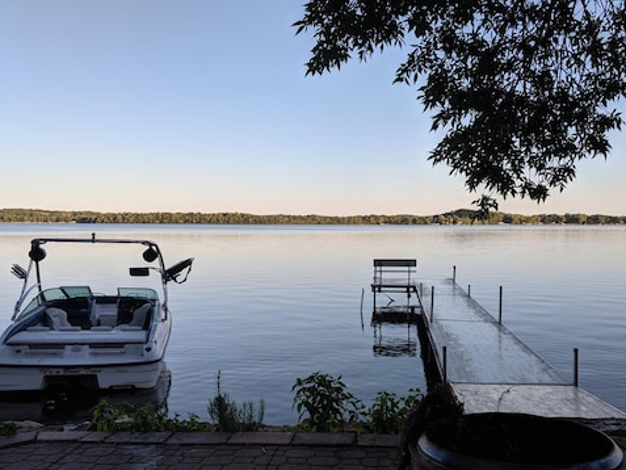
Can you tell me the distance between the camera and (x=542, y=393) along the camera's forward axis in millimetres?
10236

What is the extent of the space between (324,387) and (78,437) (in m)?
3.05

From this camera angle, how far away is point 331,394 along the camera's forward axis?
7.44 meters

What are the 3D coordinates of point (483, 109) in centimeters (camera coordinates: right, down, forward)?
(185, -135, 584)

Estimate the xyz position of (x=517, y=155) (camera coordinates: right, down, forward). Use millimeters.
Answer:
(2400, -929, 6286)

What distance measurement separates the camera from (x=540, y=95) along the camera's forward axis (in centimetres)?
657

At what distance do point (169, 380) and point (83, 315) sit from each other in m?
2.98

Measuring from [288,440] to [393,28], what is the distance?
4.81 m

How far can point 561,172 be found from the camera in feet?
21.8

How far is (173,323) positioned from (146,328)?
12.3 meters

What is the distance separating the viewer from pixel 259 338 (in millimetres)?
21954

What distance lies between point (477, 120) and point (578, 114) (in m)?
1.61

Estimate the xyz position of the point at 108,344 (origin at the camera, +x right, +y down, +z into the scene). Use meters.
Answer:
(-4.42, 2.39, 12.23)

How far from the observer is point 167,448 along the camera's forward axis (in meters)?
6.40

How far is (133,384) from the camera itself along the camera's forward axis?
488 inches

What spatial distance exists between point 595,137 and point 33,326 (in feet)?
39.6

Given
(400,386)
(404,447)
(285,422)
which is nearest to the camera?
(404,447)

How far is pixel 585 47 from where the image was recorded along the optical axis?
691cm

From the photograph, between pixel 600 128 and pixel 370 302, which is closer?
pixel 600 128

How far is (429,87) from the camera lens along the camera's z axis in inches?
249

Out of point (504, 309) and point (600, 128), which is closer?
point (600, 128)

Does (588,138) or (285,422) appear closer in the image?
(588,138)

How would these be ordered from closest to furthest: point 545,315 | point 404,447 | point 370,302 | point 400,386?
point 404,447 < point 400,386 < point 545,315 < point 370,302
